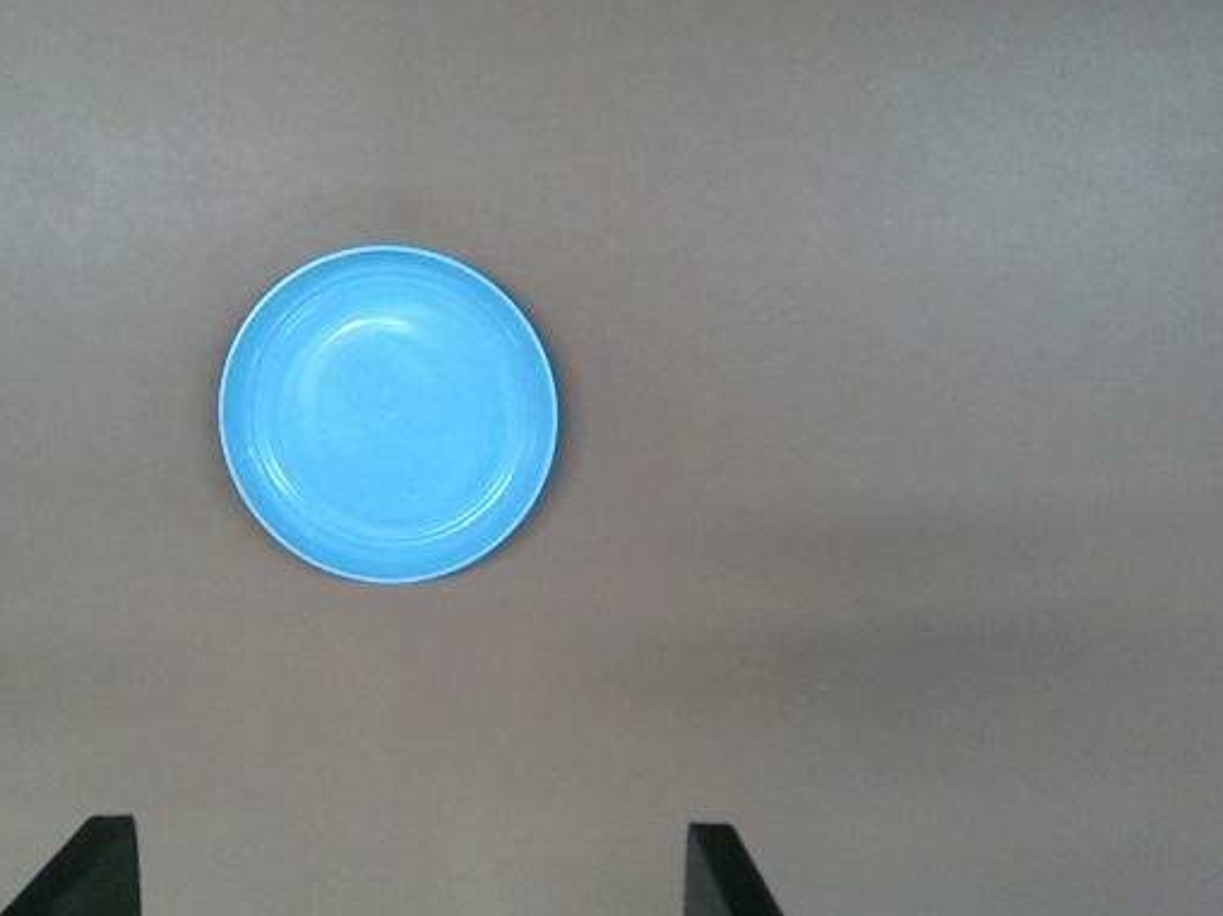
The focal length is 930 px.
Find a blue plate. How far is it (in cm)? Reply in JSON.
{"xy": [388, 388], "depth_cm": 56.0}
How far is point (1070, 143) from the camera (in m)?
0.535
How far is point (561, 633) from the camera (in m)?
0.595
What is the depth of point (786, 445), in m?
0.571
